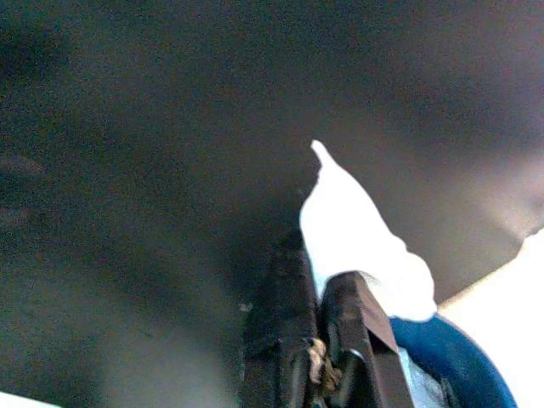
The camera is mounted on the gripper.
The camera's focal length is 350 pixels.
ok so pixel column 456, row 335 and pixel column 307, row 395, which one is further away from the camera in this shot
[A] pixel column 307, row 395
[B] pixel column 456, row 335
B
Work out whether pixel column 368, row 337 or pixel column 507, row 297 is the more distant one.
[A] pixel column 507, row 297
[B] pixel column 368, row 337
A
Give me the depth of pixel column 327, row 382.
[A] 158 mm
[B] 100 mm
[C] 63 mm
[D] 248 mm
C
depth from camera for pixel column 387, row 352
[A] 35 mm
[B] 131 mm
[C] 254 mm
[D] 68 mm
D
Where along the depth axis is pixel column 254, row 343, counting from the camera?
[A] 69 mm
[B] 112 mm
A
